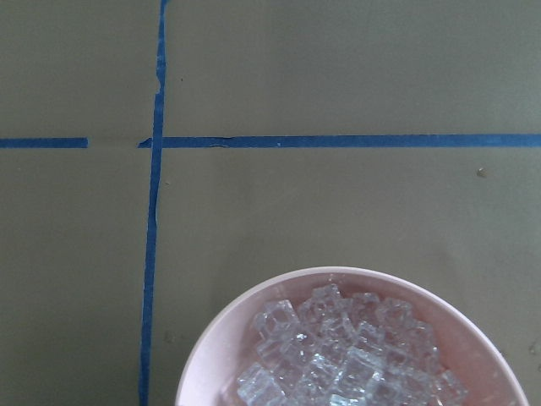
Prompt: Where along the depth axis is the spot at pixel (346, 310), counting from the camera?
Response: 28.3 centimeters.

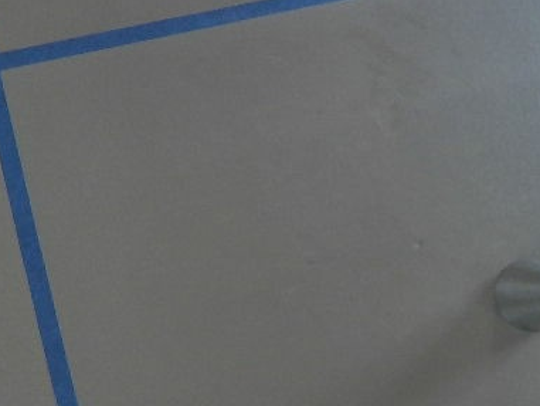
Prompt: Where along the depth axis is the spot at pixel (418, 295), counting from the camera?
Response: 37.4 centimeters.

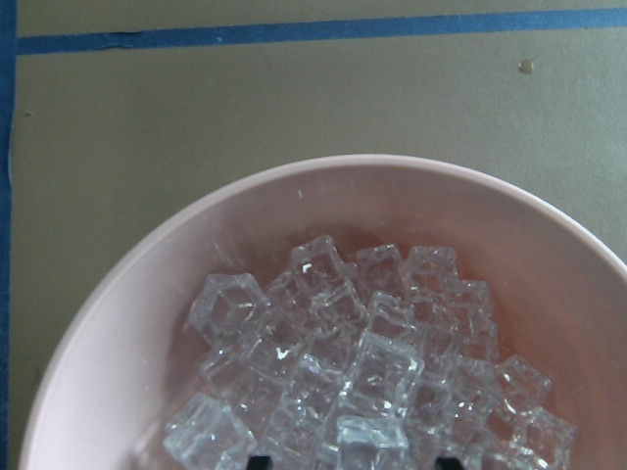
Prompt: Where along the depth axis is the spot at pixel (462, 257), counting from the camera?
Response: 18.6 centimeters.

